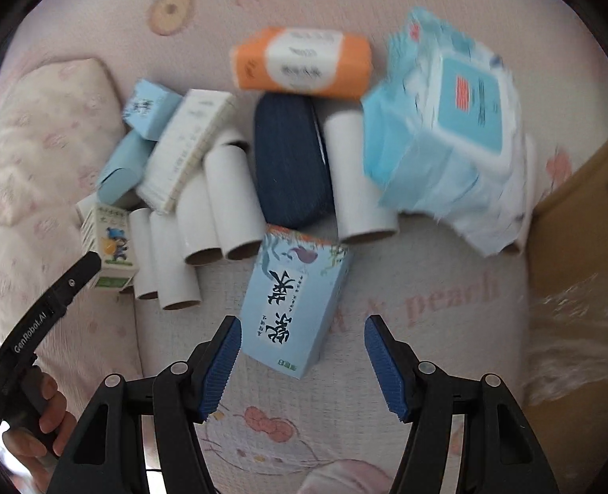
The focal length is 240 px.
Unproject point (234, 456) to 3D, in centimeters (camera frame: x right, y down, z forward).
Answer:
(-7.7, 23.7, 19.4)

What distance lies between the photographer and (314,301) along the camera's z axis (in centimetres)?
16.6

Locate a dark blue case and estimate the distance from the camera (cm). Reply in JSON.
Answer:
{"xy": [289, 162], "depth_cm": 18.9}

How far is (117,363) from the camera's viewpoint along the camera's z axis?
8.46 inches

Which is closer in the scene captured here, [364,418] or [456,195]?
[456,195]

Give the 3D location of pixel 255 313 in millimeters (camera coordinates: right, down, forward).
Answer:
(-36, 50, 176)

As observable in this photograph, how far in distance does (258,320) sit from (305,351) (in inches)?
1.64

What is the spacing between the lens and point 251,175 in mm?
221

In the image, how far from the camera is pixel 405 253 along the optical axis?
0.186 m

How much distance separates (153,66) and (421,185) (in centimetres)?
30.6

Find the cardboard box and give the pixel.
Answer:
[573, 233]

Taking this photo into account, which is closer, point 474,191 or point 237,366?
point 474,191

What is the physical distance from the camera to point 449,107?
90mm

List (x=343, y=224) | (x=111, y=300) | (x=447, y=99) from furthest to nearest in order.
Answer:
(x=111, y=300) → (x=343, y=224) → (x=447, y=99)

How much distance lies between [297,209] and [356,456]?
23.1cm

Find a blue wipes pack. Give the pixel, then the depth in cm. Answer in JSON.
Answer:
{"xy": [450, 126], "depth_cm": 8.9}

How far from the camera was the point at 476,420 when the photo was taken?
4.9 cm

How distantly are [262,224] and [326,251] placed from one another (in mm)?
60

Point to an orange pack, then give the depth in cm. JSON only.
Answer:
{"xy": [303, 62], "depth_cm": 15.3}

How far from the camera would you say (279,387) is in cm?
19.5

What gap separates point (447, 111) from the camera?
0.090 meters
